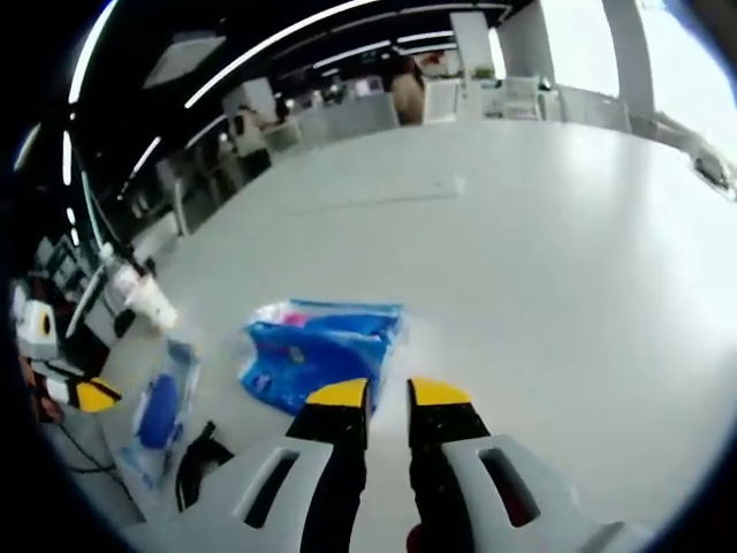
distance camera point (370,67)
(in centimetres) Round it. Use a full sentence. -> The range from the camera to point (370,67) is 235 centimetres.
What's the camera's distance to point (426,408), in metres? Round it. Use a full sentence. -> The distance from the camera to point (426,408) is 0.08 metres.
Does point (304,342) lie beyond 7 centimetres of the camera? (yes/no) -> Yes
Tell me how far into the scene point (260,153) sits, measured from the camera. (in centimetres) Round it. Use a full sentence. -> Measured from the camera, point (260,153) is 254 centimetres away.
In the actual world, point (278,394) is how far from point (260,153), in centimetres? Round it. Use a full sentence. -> The Euclidean distance from point (278,394) to point (260,153) measures 317 centimetres.
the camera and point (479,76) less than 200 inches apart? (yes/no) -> Yes
